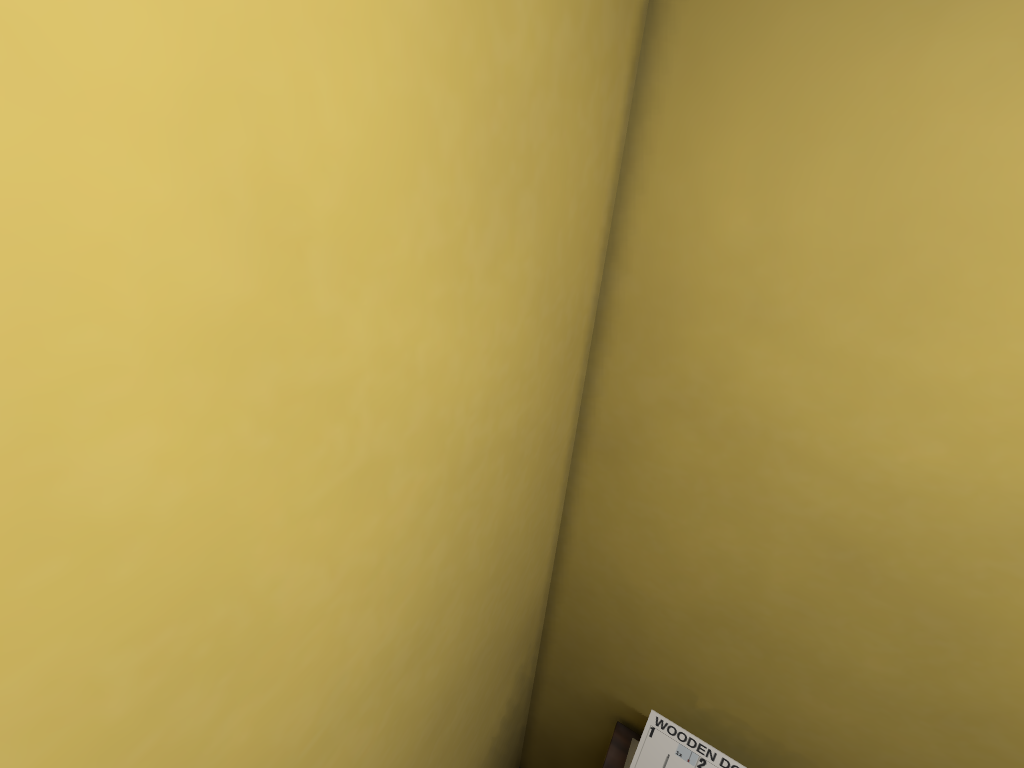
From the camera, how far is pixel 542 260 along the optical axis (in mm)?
429

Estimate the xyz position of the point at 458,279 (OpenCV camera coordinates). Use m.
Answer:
(-0.039, -0.075, 0.316)

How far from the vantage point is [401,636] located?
42.1 centimetres

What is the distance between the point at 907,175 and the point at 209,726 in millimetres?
689

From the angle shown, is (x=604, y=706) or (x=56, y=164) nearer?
(x=56, y=164)

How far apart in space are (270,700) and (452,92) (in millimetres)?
392

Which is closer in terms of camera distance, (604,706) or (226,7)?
(226,7)

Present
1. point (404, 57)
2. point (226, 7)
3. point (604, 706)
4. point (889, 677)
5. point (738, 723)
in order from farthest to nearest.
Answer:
point (604, 706) → point (738, 723) → point (889, 677) → point (404, 57) → point (226, 7)

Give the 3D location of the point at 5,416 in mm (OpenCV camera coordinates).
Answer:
(-154, 10, 133)

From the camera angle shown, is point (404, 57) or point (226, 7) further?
point (404, 57)

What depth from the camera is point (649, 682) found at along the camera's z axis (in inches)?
39.31

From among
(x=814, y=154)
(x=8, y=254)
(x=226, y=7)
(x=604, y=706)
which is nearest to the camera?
(x=8, y=254)

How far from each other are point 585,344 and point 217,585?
1.723ft

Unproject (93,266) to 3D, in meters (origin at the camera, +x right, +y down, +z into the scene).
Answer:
(-0.134, -0.037, 0.140)

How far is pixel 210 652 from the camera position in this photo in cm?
22.9

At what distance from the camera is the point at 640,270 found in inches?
23.00

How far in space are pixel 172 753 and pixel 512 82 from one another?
0.440m

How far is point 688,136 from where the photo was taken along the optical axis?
489 mm

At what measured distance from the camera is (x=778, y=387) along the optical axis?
0.563m

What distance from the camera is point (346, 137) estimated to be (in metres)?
0.203

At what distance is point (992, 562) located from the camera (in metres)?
0.530

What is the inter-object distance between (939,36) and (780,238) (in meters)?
0.187

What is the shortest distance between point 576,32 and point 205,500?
41.2 centimetres
